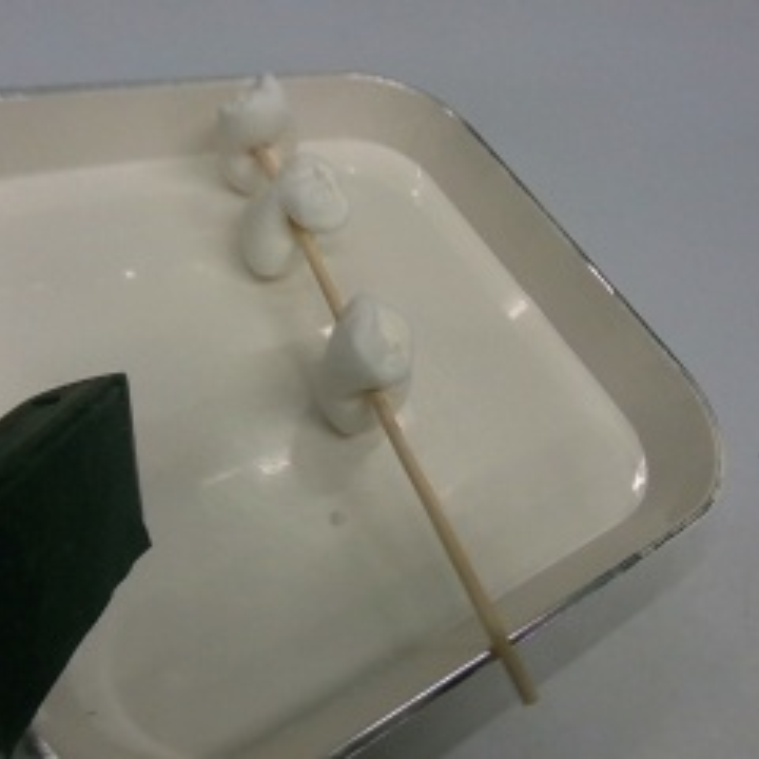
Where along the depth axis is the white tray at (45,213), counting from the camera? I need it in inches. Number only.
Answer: 6.2
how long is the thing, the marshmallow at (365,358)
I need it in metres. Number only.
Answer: 0.027
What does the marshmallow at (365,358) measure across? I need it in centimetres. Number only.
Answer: 1.7
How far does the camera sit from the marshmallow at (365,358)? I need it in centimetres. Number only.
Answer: 13.1
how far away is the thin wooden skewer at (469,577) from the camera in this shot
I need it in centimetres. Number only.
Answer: 12.1
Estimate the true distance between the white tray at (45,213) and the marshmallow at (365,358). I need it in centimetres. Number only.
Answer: 8.5
